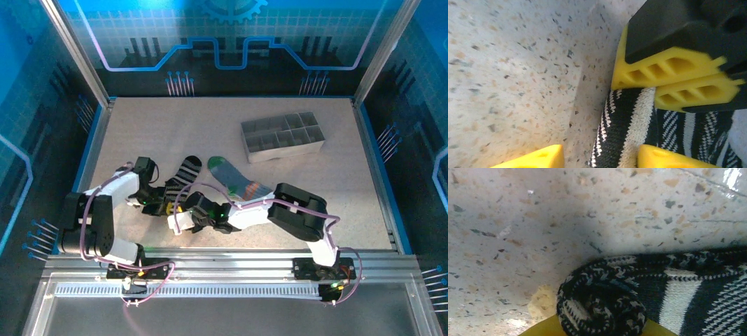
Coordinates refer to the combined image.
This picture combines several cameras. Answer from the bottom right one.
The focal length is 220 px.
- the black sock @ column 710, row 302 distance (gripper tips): 1.8 in
